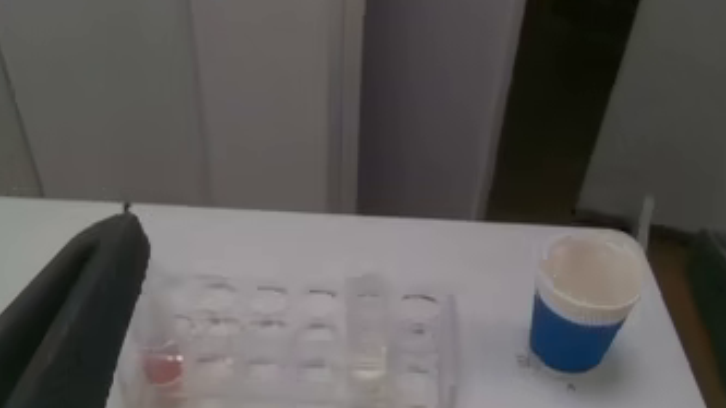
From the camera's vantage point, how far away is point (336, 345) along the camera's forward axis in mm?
493

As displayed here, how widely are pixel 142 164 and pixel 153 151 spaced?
0.05 m

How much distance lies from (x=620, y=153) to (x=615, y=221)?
0.644 ft

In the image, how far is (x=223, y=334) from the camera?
0.49 metres

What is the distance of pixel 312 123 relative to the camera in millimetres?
1191

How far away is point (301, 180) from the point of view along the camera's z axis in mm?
1289

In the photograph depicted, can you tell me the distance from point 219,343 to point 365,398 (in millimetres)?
111

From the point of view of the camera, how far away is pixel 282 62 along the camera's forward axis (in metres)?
1.18

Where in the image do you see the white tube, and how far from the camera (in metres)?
(371,348), 0.483 metres

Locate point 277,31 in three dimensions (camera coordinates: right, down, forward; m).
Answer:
(-0.135, -0.270, 1.155)

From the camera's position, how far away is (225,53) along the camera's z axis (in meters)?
1.28

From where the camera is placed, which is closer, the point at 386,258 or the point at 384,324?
the point at 384,324

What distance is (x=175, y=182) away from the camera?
1.56 m

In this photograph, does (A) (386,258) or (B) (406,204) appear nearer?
(A) (386,258)

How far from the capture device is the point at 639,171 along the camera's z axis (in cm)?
167.7

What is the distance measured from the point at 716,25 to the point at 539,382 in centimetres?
118.1

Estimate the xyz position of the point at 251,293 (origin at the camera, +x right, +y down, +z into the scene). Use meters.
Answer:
(-0.081, 0.066, 0.514)
